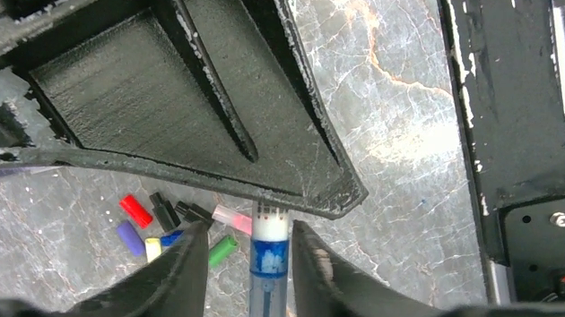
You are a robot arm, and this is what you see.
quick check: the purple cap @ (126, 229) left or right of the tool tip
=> left
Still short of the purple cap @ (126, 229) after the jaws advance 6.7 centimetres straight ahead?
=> yes
